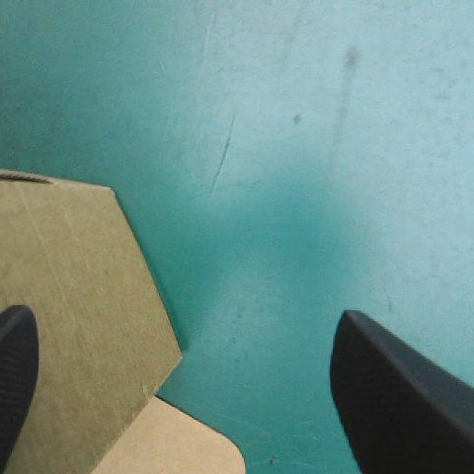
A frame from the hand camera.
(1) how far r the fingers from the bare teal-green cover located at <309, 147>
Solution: 154 millimeters
